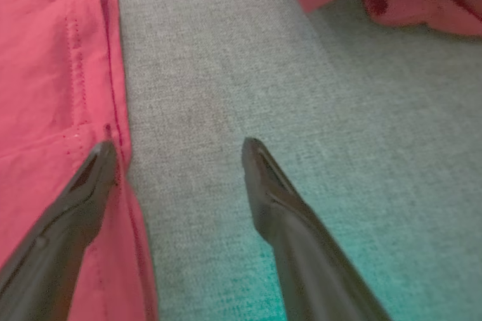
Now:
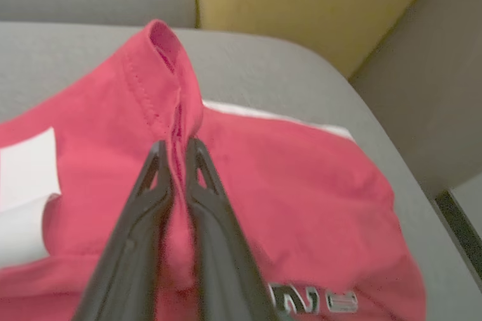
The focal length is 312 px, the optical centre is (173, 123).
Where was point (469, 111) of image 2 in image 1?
out of view
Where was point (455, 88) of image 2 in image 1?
out of view
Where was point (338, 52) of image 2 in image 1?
out of view
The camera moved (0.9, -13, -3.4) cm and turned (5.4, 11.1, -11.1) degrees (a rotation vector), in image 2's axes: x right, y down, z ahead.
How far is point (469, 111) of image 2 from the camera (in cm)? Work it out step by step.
Same point in image 1: out of view, so can't triangulate
Depth: about 43.0 cm
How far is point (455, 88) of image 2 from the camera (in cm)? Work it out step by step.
Same point in image 1: out of view, so can't triangulate
Depth: about 44.1 cm
